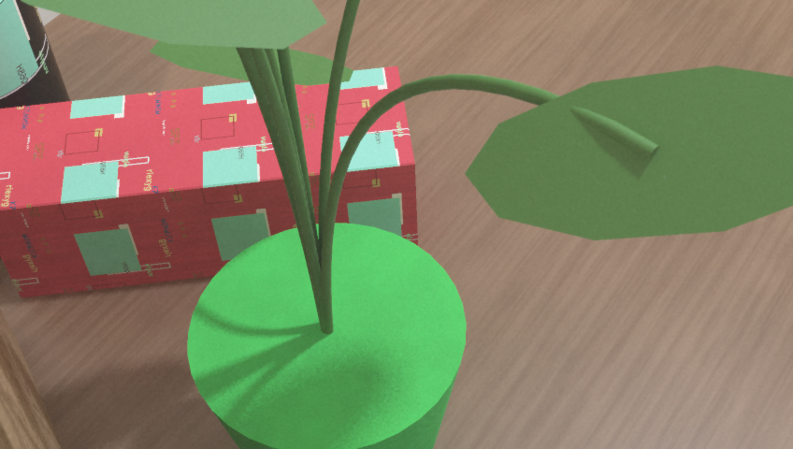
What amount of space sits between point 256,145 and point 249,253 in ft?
0.34

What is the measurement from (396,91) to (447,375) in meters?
0.17

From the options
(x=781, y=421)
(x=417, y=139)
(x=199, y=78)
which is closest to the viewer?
(x=781, y=421)

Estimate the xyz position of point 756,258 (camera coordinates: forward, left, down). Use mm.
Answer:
(609, -199, 19)

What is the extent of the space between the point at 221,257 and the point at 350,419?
0.20m

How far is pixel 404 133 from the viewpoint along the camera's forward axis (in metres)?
0.58

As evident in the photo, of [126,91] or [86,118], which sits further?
[126,91]

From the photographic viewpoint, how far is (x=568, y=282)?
0.60 meters

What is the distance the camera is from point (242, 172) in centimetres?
56.6

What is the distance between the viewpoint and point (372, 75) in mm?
610

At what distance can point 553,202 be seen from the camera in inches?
9.88

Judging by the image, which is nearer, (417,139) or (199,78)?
(417,139)

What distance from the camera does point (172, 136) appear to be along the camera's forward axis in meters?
0.58

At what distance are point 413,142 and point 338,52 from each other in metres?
0.33

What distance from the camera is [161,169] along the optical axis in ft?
1.87

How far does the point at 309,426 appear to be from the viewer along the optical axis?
1.415 ft

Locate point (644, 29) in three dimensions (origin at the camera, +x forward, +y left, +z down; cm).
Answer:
(73.8, -16.7, -13.1)
